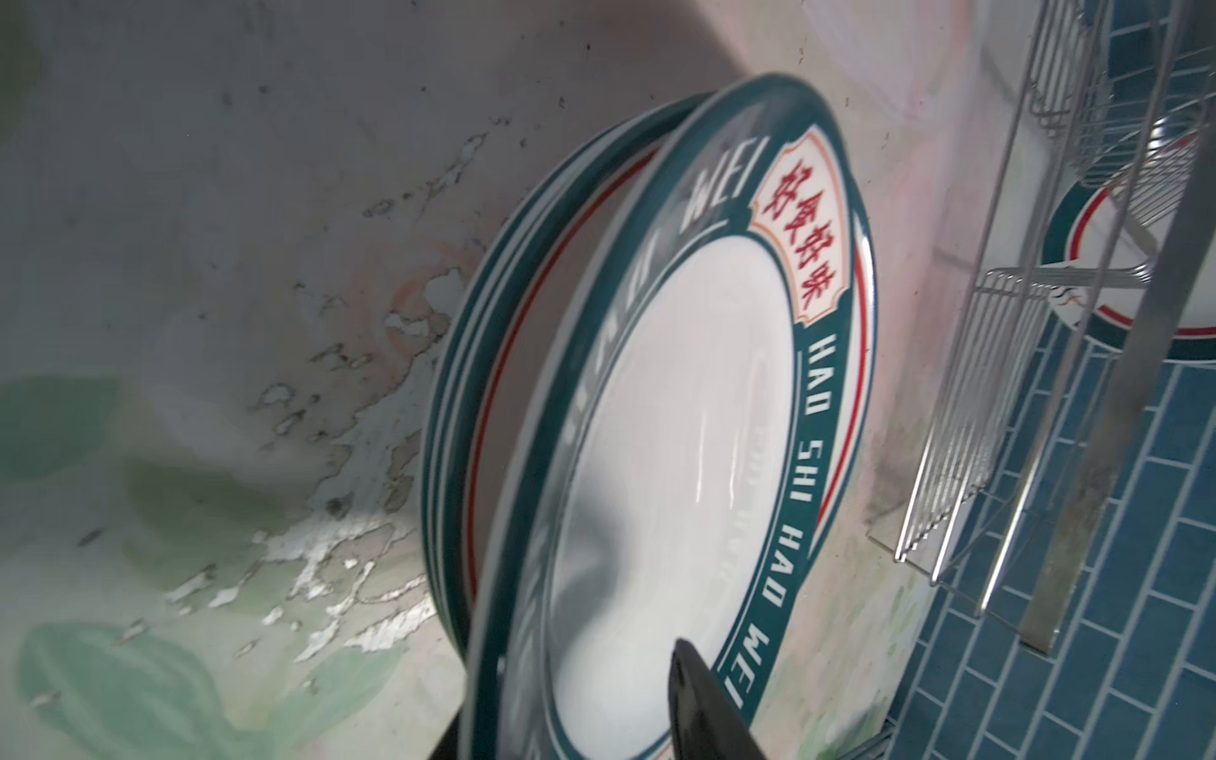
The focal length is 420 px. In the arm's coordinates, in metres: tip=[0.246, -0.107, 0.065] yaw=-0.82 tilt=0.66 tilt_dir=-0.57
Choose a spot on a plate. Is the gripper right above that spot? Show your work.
Plate: pixel (677, 473)
Where the gripper would land: (480, 539)
Error right in the picture: about 0.054 m
Error up in the picture: about 0.018 m
Picture right, in the arm's axes = (cos(yaw), sin(yaw)) = (cos(-0.82), sin(-0.82)) = (0.682, -0.731)
Picture up, in the arm's axes = (-sin(yaw), cos(yaw)) = (0.731, 0.682)
Move = error right * picture right + error up * picture up = 0.054 * (0.682, -0.731) + 0.018 * (0.731, 0.682) = (0.050, -0.027) m
New position = tip + move = (0.246, -0.107) + (0.050, -0.027) = (0.296, -0.134) m
Distance to move = sqrt(0.050^2 + (-0.027)^2) = 0.057 m
Lined up (within 0.02 m)? 0.057 >= 0.02, so no
